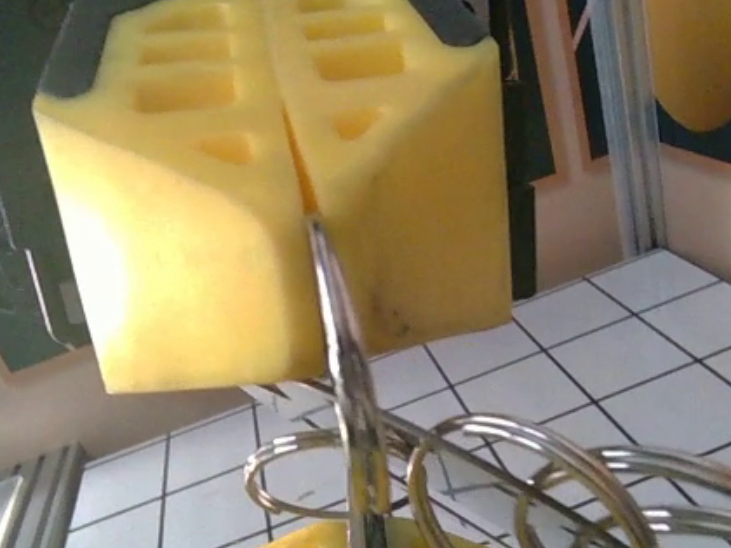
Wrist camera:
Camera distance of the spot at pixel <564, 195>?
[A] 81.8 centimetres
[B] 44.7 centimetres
A

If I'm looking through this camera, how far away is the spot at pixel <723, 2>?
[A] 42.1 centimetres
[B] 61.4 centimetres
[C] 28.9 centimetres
B

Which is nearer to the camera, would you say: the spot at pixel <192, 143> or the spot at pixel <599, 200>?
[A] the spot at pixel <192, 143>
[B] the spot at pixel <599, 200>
A

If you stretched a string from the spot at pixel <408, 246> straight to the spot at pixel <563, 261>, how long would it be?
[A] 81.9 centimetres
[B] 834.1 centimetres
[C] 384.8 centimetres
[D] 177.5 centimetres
A

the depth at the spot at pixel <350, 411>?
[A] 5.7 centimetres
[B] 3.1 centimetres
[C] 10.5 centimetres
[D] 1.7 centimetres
A

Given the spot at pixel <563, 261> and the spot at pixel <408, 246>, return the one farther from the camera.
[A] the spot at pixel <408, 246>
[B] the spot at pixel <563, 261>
B

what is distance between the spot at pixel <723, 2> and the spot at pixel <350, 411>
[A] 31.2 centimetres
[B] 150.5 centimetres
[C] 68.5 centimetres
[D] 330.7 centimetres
C

